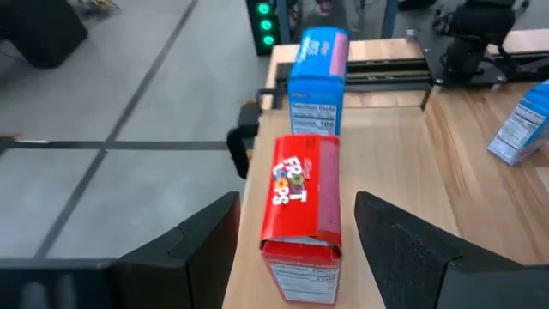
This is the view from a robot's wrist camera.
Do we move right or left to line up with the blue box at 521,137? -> right
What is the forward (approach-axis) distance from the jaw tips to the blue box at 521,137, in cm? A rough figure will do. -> 29 centimetres
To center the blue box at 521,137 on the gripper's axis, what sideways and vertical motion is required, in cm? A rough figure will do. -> 34 centimetres right / 5 centimetres down
